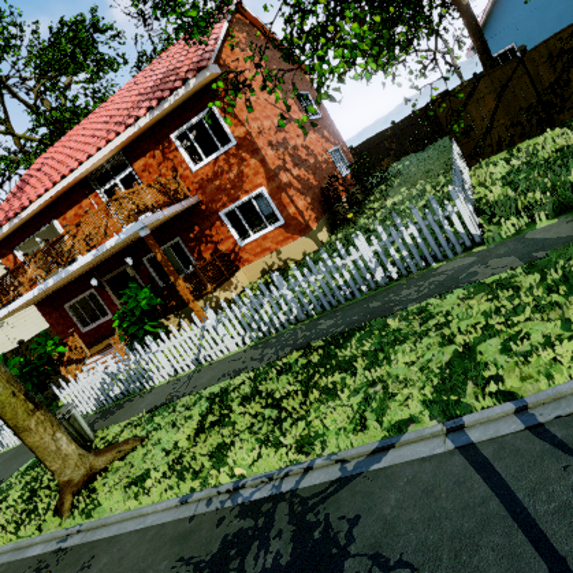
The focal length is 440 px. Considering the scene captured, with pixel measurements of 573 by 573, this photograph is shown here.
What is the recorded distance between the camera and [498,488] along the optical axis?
11.2 ft

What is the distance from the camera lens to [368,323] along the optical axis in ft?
24.1

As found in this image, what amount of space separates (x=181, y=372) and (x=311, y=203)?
7.55m

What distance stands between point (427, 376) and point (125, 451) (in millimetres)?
6047

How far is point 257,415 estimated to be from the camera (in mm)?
6913

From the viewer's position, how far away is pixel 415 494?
12.8ft

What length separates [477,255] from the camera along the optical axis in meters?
7.26

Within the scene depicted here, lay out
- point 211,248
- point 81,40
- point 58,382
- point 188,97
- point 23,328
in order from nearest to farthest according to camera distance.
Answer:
point 188,97
point 211,248
point 58,382
point 81,40
point 23,328

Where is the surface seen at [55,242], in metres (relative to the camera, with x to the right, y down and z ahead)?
(-7.13, -1.47, 14.50)

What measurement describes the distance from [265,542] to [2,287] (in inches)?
599

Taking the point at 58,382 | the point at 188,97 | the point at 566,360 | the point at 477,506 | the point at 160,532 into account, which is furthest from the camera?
the point at 58,382

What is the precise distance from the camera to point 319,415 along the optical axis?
593 centimetres

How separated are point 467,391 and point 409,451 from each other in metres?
0.88

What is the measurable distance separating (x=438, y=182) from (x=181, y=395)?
372 inches

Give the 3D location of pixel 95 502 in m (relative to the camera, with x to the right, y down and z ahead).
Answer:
(-2.90, 3.29, 7.57)

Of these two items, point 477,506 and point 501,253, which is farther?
point 501,253

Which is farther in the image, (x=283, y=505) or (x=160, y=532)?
(x=160, y=532)

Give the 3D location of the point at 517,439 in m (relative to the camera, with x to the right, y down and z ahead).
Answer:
(1.99, 1.30, 3.71)

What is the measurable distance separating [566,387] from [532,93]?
11.6 meters

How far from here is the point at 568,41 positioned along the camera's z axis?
10975mm

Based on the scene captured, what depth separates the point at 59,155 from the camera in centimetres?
1939

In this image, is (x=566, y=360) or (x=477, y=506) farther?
(x=566, y=360)

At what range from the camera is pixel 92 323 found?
20.5 metres
